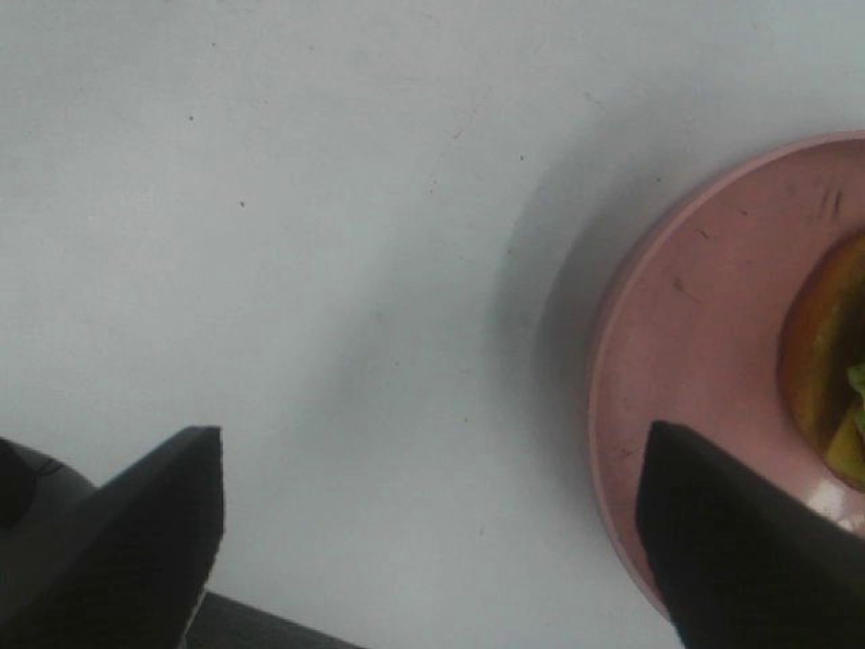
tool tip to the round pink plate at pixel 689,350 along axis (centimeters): 14
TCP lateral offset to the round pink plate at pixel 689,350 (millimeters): 105 right
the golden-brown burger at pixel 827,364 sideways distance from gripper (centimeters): 14 right
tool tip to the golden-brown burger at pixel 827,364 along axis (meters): 0.11
